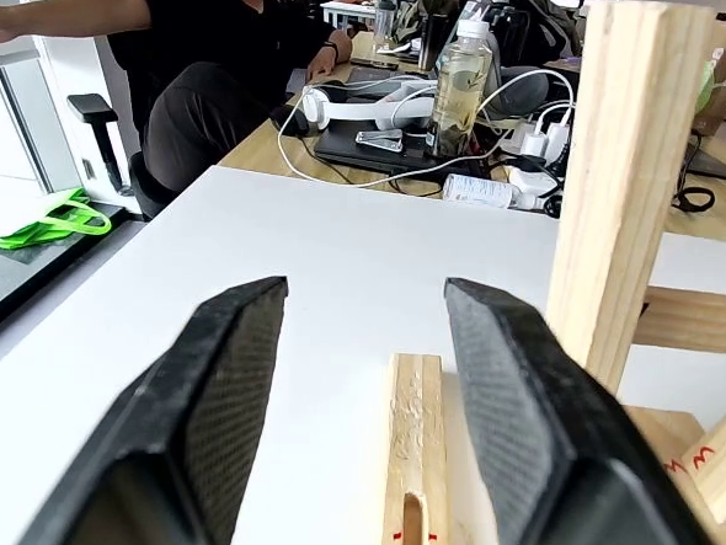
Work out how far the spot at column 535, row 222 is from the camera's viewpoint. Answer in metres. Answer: around 0.520 metres
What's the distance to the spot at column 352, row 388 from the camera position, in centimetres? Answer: around 27.7 centimetres
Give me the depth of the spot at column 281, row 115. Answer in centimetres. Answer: around 72.6 centimetres
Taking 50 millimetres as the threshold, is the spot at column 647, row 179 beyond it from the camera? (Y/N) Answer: Y
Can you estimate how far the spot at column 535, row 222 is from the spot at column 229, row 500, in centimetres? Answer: around 53.7 centimetres
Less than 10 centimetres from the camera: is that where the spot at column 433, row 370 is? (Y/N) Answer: N
